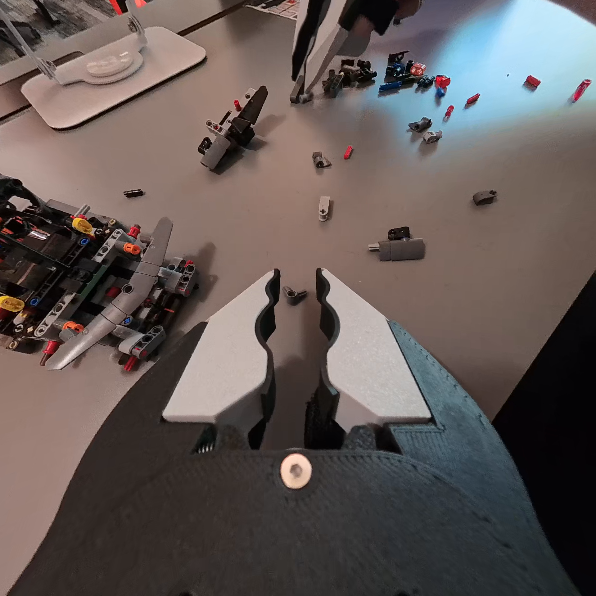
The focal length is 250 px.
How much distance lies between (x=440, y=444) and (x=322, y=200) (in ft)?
0.635

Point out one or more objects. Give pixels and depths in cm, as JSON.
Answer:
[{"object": "plain matte grey worktop", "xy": [483, 322], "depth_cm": 16.5}]

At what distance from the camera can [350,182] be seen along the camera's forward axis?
228 mm

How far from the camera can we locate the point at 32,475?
0.148 meters

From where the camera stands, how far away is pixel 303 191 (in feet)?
0.748

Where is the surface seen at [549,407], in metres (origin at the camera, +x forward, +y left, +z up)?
(0.142, -0.142, -0.062)

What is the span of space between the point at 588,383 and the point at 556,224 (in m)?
0.119

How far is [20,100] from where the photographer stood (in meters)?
0.340

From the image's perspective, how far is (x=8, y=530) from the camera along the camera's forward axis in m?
0.138

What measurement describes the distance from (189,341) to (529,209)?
0.864ft

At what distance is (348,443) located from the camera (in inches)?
2.23

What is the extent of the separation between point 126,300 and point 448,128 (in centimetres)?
31.9

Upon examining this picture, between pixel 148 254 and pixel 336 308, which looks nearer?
pixel 336 308

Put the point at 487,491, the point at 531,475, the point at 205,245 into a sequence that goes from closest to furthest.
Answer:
the point at 487,491
the point at 531,475
the point at 205,245

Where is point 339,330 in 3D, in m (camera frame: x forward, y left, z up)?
(0.089, -0.015, -0.011)

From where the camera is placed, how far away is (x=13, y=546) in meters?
0.135

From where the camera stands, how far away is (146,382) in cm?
7.1

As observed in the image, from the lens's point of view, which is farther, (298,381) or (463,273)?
(463,273)
